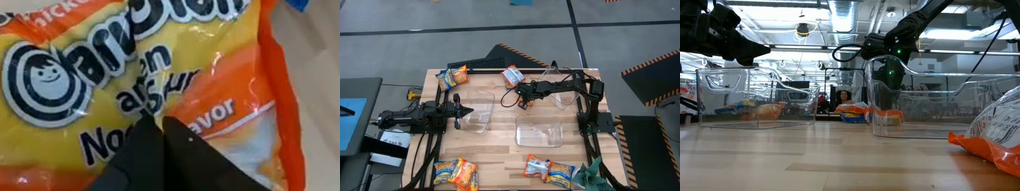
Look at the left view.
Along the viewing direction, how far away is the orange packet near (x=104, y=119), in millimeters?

About 100 millimeters

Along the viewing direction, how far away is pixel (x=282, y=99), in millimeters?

About 124 millimeters

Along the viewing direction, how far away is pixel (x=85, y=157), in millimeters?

About 99 millimeters

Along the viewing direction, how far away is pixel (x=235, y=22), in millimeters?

About 111 millimeters

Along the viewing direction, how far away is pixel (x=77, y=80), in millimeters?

About 97 millimeters

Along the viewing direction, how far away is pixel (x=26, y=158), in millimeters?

About 94 millimeters

